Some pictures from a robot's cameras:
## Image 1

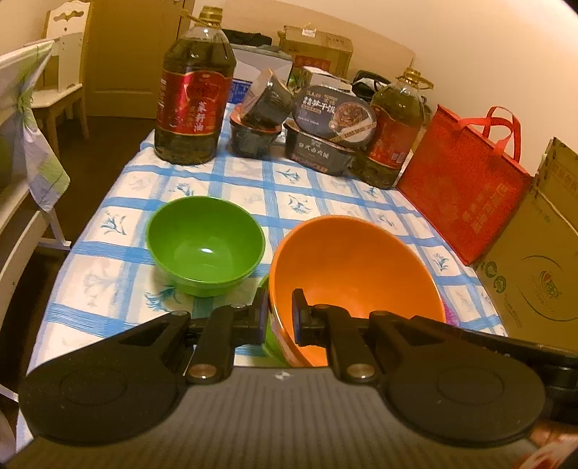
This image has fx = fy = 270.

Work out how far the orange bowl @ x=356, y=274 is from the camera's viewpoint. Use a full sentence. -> From the viewpoint of this photo, the orange bowl @ x=356, y=274 is 235 millimeters away.
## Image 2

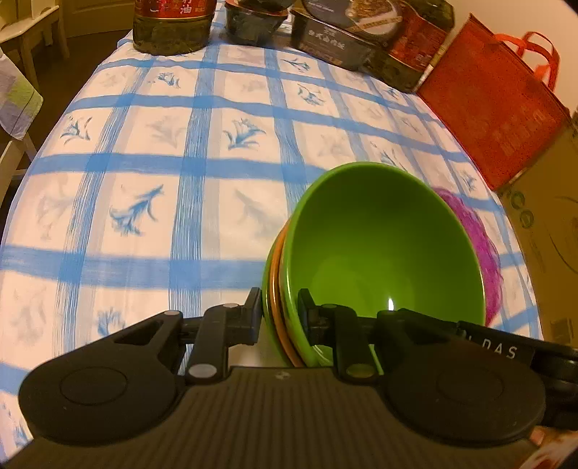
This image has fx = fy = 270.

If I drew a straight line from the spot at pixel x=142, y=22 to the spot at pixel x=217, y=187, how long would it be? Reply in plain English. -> Straight-line distance, the spot at pixel x=142, y=22 to the spot at pixel x=217, y=187: 367 millimeters.
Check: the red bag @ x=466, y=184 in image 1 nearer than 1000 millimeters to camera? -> Yep.
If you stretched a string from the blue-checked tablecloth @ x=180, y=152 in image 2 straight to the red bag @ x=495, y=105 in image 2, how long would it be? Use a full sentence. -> Measured point to point, the blue-checked tablecloth @ x=180, y=152 in image 2 and the red bag @ x=495, y=105 in image 2 are 616 millimeters apart.
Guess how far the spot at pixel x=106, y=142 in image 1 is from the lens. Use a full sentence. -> In camera coordinates, the spot at pixel x=106, y=142 in image 1 has a depth of 1370 millimeters.
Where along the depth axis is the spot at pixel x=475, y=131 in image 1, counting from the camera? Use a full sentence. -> The range from the camera to the spot at pixel x=475, y=131 in image 1 is 499 millimeters.
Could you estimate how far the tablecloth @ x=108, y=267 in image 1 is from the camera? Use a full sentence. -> The range from the camera to the tablecloth @ x=108, y=267 in image 1 is 321 millimeters.
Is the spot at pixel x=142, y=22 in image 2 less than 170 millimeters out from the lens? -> Nope.
